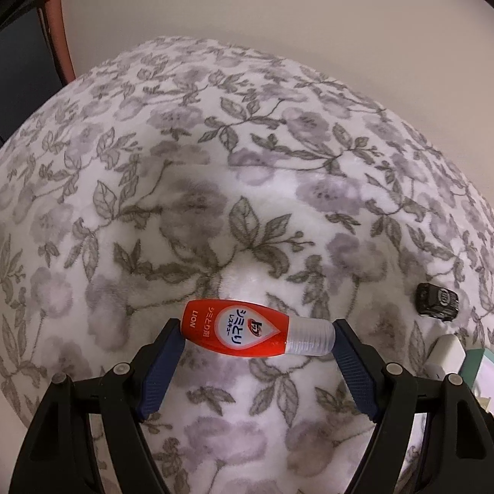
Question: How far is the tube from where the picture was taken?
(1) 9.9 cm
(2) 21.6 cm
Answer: 1

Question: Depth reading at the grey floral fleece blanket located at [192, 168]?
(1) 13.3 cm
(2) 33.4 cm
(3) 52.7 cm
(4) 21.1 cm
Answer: 4

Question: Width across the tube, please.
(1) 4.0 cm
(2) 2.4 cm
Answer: 2

